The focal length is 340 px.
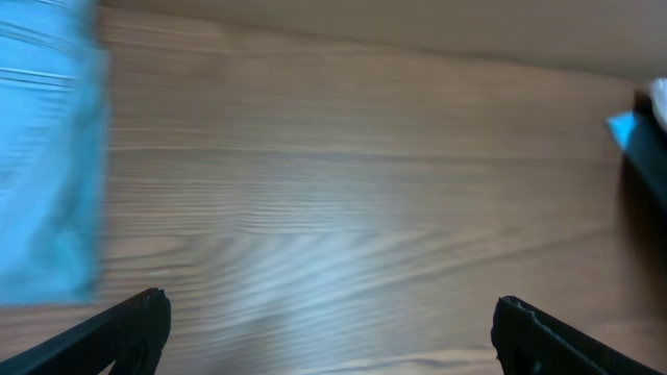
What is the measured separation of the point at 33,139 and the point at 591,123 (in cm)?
67.3

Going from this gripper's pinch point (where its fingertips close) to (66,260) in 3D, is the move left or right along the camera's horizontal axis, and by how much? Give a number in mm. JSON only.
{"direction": "left", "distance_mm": 188}

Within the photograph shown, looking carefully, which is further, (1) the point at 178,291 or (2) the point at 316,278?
(2) the point at 316,278

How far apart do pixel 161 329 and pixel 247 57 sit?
1.166ft

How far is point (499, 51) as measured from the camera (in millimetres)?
487

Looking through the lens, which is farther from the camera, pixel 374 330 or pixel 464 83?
pixel 464 83

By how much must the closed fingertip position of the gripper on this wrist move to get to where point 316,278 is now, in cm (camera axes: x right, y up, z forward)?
(-1.8, -5.3, 23.1)

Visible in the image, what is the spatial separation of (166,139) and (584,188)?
0.53 m

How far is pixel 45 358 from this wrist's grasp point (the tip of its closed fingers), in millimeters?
62

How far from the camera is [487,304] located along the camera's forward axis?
364 millimetres

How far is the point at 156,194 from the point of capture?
313 millimetres

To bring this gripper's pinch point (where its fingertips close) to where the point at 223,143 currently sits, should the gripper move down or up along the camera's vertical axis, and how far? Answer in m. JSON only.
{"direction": "up", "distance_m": 0.080}

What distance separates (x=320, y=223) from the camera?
346 millimetres

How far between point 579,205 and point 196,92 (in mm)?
498

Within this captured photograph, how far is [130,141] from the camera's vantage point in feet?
1.06

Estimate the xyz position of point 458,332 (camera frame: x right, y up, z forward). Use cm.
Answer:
(12.5, -14.8, 34.5)

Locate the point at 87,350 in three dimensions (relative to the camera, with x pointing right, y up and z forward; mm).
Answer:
(-48, -31, 65)

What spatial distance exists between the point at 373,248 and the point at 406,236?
1.63 inches

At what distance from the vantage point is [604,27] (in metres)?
0.46

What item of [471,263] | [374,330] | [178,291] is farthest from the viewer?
[471,263]

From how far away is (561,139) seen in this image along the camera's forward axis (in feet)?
1.58

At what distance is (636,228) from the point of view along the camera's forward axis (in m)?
0.46

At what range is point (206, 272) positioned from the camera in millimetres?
302

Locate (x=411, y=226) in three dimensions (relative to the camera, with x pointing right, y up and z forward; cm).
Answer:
(8.3, -4.2, 37.1)

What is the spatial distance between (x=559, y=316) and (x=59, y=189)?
0.50 m

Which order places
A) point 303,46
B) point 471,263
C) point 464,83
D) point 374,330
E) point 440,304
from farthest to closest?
point 464,83 > point 303,46 > point 471,263 > point 440,304 > point 374,330

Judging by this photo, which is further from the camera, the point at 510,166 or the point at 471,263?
the point at 510,166
